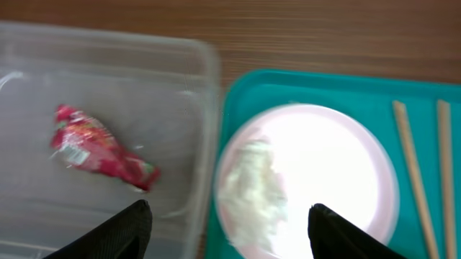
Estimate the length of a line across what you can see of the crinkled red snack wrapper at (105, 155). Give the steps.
True span ≈ 11.5 cm
Endpoints: (57, 128), (153, 183)
Span in the image = √((153 - 57)² + (183 - 128)²) = 111 px
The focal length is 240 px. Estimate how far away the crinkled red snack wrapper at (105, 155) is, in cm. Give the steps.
Depth = focal length · true span / span in the image = 240 · 11.5 / 111 = 24.9 cm
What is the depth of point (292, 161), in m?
0.265
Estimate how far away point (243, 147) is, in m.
0.256
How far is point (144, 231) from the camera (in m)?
0.090
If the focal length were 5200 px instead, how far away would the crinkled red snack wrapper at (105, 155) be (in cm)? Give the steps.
Depth = focal length · true span / span in the image = 5200 · 11.5 / 111 = 538.7 cm
